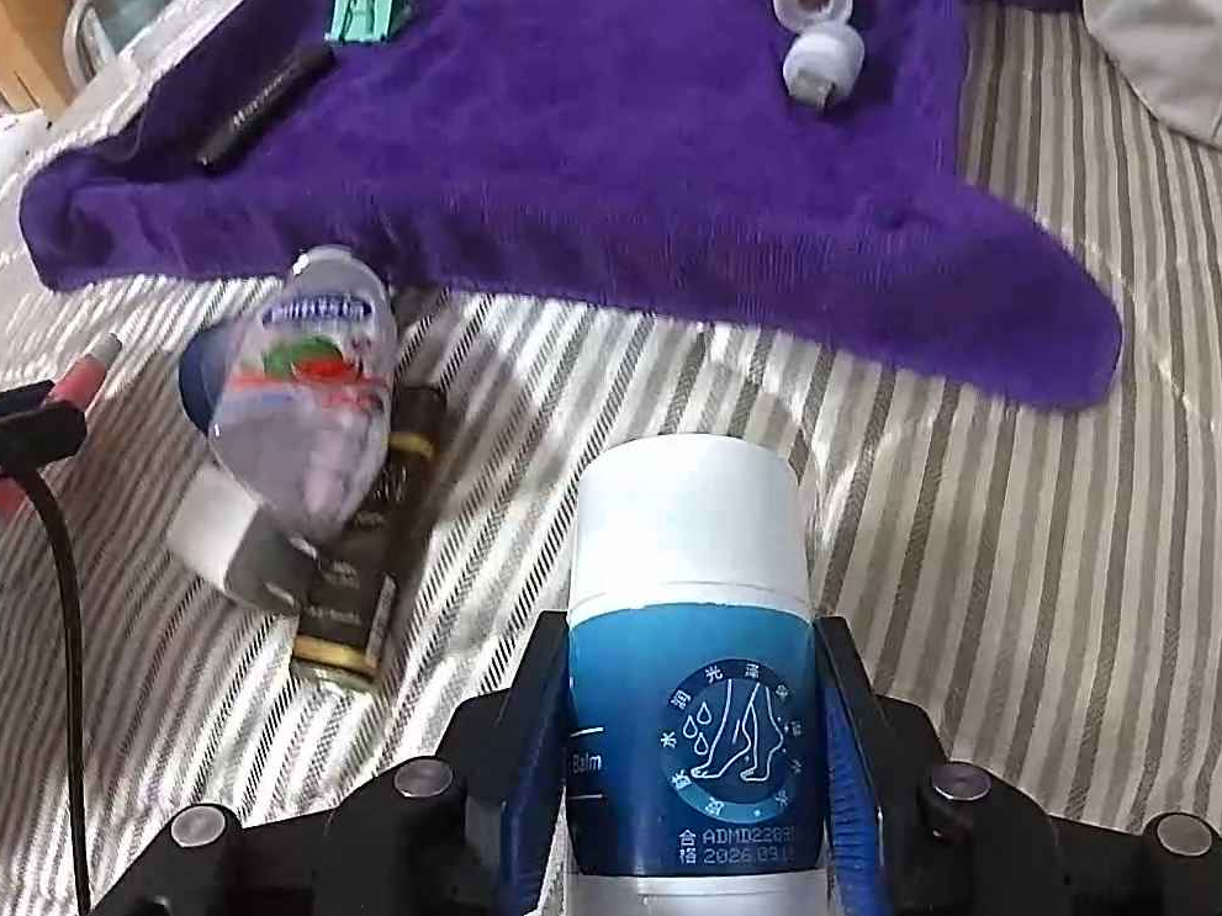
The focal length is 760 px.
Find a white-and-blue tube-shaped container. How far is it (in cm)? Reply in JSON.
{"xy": [693, 752], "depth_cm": 8.6}
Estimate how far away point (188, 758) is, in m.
0.149
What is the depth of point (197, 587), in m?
0.174
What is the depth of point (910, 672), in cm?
14.8
